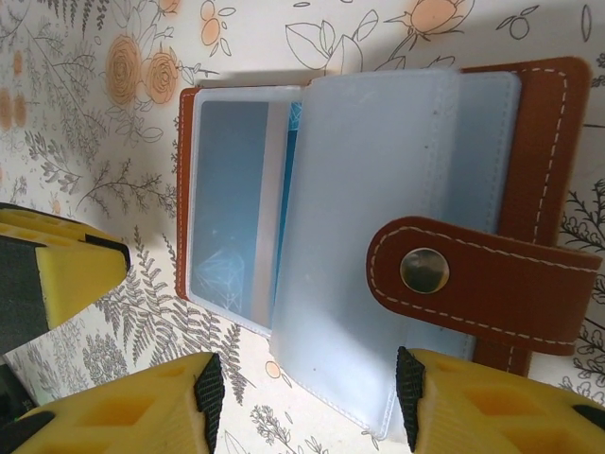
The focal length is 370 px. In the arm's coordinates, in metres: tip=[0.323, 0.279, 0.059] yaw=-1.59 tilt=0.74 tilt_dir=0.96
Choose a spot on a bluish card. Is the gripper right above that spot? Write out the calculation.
Bluish card: at (227, 180)
Going straight down, the gripper lands at: (346, 345)
Offset right in the image ≈ -0.061 m
Offset up in the image ≈ 0.052 m
Image right, in the arm's axes = (cos(yaw), sin(yaw)) = (cos(-1.59), sin(-1.59)) = (-0.019, -1.000)
Image up, in the arm's axes = (-sin(yaw), cos(yaw)) = (1.000, -0.019)
Move = offset right · image right + offset up · image up = -0.061 · (-0.019, -1.000) + 0.052 · (1.000, -0.019) = (0.053, 0.060) m
New position = tip + move = (0.323, 0.279) + (0.053, 0.060) = (0.376, 0.339) m
Length of the move = √(0.053² + 0.060²) = 0.080 m
Lined up (within 0.02 m)? 0.080 ≥ 0.02, so no
